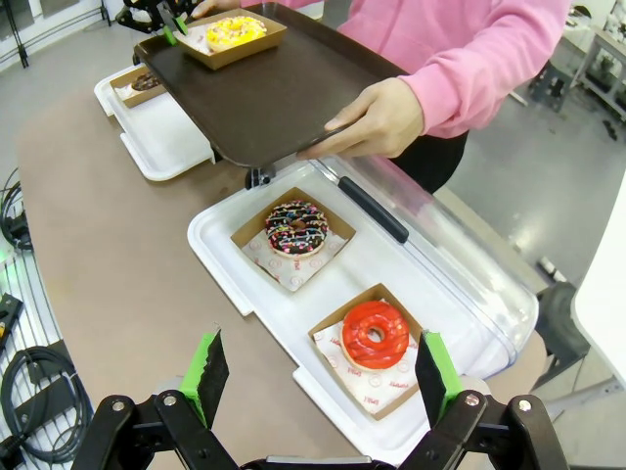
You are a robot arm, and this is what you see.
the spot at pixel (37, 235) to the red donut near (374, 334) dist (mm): 607
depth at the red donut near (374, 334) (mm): 452
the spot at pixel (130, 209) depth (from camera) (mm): 560
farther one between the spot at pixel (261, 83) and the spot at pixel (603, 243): spot at pixel (603, 243)
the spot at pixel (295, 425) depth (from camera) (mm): 406
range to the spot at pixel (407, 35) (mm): 545
